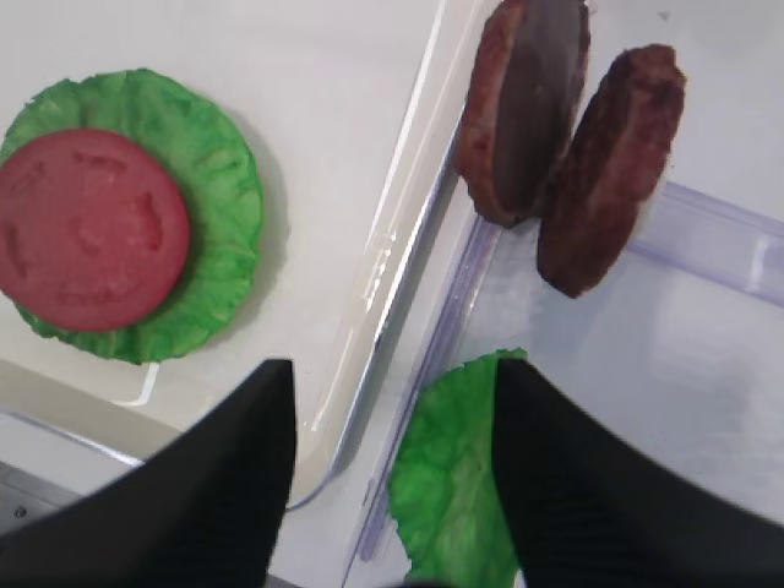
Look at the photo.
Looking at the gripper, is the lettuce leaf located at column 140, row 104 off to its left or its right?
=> Left
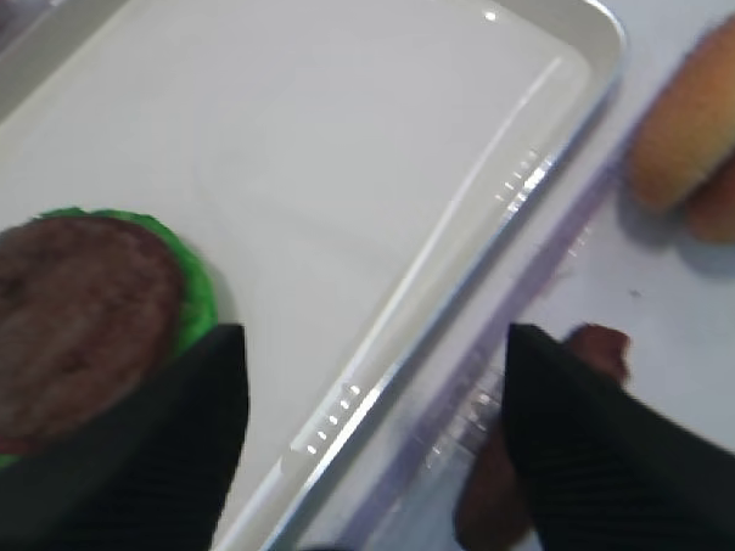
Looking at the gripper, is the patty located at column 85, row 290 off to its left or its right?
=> Left
